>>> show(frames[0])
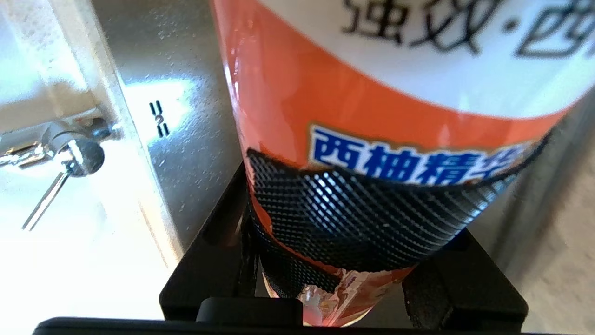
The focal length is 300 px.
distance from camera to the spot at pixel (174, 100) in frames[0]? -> 39.8 cm
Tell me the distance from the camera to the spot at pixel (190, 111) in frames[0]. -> 42.2 cm
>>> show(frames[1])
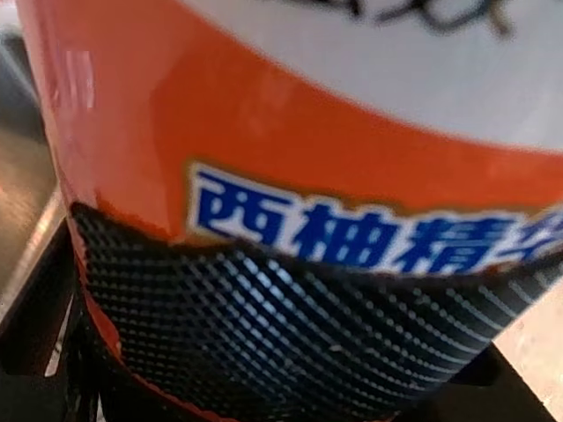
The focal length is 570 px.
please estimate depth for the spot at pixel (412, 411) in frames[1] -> 8.9 cm
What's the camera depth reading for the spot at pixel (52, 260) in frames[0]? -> 46.1 cm
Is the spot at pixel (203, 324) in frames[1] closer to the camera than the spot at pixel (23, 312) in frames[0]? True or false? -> True
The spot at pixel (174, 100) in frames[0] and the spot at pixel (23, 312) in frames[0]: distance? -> 41.0 cm
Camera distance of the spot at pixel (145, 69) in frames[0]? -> 35.9 cm
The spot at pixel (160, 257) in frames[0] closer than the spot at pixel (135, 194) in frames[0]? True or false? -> False
